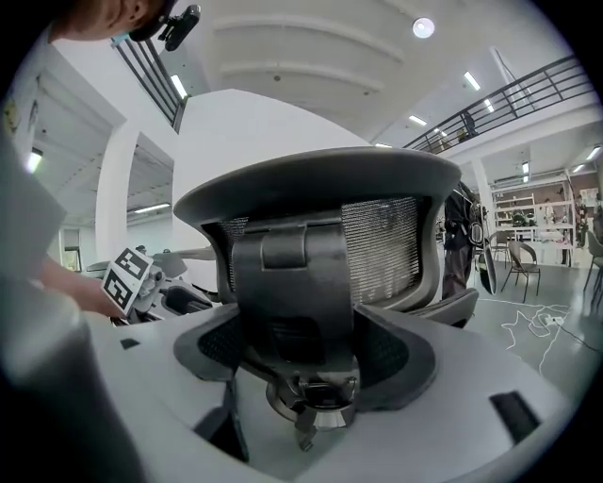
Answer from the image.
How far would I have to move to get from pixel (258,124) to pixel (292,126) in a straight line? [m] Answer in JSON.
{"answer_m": 0.49}
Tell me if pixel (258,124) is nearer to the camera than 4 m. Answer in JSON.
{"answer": true}
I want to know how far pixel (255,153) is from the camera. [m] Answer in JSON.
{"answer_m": 1.66}
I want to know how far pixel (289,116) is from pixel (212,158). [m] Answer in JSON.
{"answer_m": 1.28}
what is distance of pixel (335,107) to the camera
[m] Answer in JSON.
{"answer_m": 3.69}
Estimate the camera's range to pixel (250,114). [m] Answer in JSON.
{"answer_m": 1.63}
